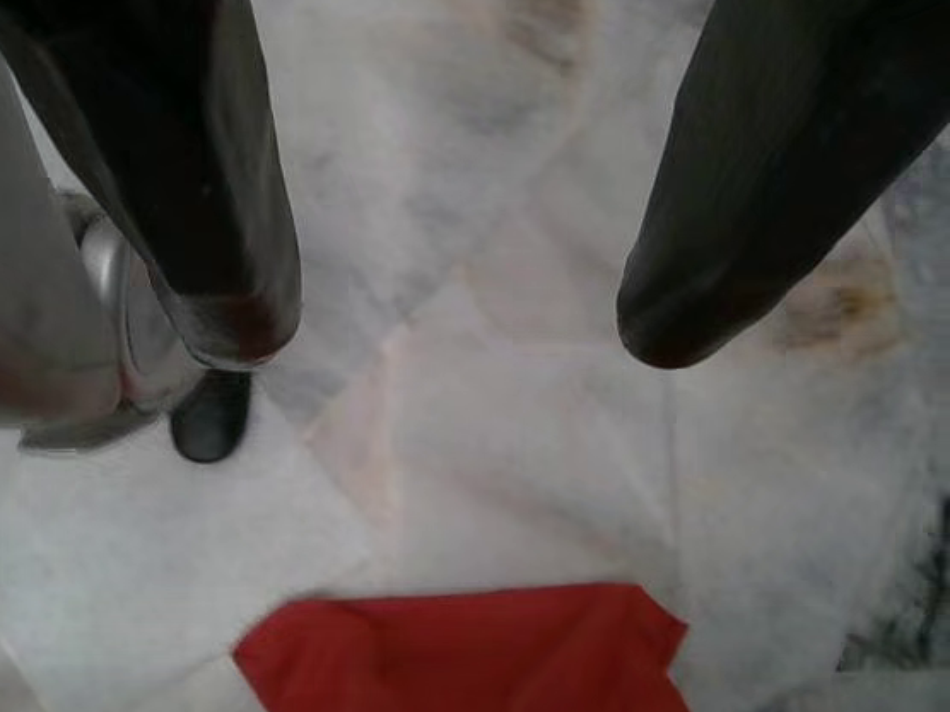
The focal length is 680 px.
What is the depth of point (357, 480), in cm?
60.5
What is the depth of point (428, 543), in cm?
60.1
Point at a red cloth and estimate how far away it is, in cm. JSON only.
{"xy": [530, 670], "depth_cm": 50.6}
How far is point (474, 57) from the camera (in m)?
0.676
